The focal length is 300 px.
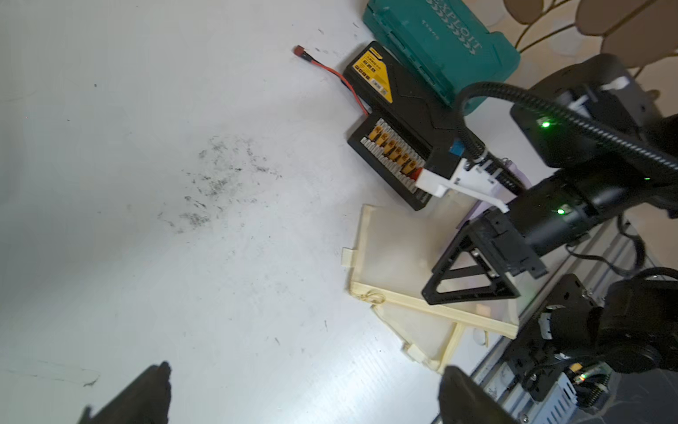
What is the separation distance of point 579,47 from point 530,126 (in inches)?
16.28

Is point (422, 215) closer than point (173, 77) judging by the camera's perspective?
No

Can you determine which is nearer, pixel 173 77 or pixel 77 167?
pixel 77 167

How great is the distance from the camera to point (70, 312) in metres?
0.265

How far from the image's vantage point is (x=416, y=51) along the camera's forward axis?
1.600 ft

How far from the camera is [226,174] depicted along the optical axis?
1.178 ft

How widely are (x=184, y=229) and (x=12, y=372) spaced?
19.2cm

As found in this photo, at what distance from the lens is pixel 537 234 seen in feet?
0.956

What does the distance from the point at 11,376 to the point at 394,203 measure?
0.454 m

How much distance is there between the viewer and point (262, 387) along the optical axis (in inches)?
12.26

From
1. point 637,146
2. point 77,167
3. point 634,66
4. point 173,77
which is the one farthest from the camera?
point 634,66

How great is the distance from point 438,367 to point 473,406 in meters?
0.350

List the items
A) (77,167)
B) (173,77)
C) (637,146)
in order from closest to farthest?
(637,146)
(77,167)
(173,77)

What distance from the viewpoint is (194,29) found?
0.400 m

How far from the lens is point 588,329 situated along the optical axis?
1.348ft

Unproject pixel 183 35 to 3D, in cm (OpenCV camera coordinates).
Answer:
(-21.8, -23.0, 39.1)

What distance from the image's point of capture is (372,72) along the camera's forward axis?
0.462 m

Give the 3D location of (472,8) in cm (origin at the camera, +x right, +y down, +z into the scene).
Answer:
(26.6, -38.8, 64.3)

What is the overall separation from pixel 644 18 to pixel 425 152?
379mm

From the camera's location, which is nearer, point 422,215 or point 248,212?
point 248,212

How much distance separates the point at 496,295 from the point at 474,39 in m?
0.422

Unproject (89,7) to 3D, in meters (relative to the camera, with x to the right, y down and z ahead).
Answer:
(-0.327, -0.251, 0.352)

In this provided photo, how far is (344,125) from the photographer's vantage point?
17.57 inches
